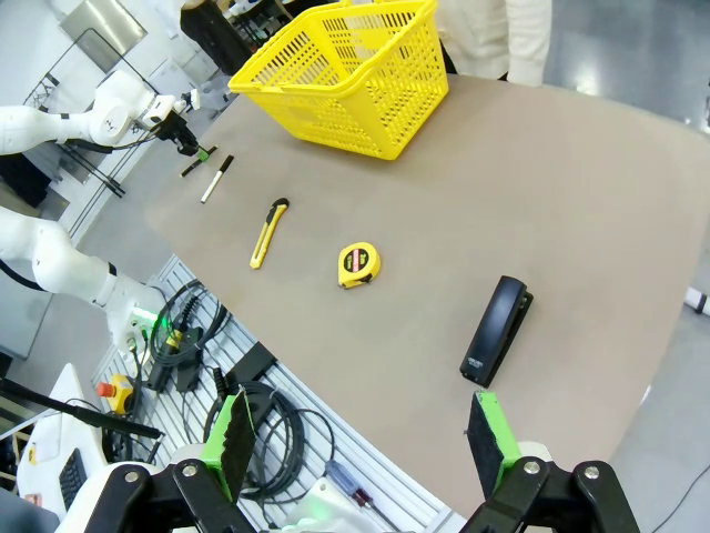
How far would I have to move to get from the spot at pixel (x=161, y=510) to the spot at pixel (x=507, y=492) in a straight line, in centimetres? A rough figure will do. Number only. 9
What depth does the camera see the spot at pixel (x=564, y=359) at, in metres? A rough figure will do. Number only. 0.38
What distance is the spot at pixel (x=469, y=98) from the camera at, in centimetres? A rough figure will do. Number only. 63
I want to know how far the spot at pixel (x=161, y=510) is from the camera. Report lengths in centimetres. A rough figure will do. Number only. 8
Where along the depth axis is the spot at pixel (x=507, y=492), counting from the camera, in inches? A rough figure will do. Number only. 3
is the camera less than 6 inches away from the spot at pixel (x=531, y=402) Nope
